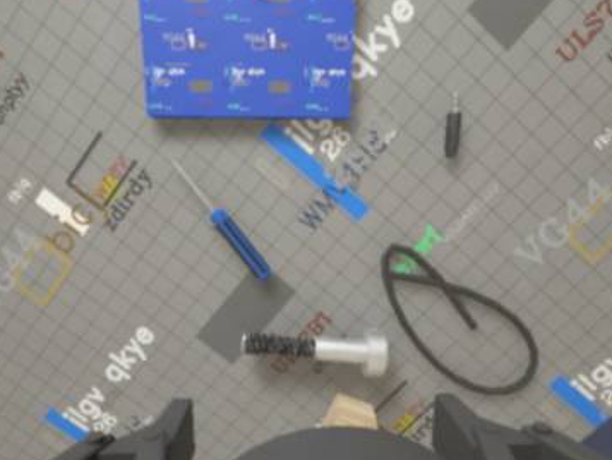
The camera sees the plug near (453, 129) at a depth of 30.5 centimetres.
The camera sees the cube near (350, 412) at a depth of 31.7 centimetres.
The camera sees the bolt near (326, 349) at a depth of 30.8 centimetres.
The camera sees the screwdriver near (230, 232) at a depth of 31.1 centimetres.
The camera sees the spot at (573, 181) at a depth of 32.0 centimetres.
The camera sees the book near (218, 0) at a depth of 29.4 centimetres.
